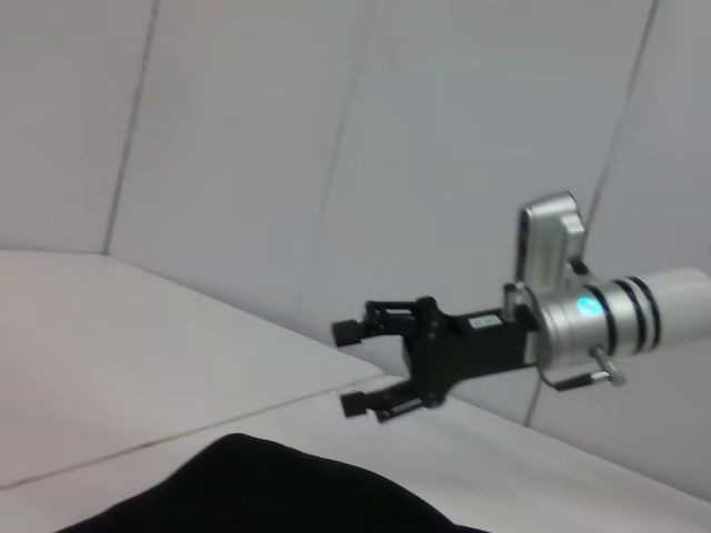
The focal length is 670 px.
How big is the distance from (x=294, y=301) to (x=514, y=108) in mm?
400

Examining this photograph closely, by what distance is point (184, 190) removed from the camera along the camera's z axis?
1.039 m

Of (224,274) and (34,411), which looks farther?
(224,274)

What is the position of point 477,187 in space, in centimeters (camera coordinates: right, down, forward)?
(16.3, -10.5, 85.5)

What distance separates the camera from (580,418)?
2.661 ft

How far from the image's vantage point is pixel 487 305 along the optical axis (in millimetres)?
856

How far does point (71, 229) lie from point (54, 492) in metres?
0.681

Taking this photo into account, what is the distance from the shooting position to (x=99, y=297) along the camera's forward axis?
87.6 centimetres

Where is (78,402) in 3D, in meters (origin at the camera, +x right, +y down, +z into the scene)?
(-0.223, 0.110, 0.566)

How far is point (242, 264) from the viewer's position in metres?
1.011

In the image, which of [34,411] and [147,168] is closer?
[34,411]

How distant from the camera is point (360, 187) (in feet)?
3.034

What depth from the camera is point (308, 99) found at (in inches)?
37.29

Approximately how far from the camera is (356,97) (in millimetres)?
918

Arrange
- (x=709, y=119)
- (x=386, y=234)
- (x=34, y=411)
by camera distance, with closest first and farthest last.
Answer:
(x=34, y=411) < (x=709, y=119) < (x=386, y=234)

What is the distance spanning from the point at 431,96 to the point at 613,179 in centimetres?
24.8

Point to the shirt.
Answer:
(279, 493)

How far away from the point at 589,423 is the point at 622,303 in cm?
37.6
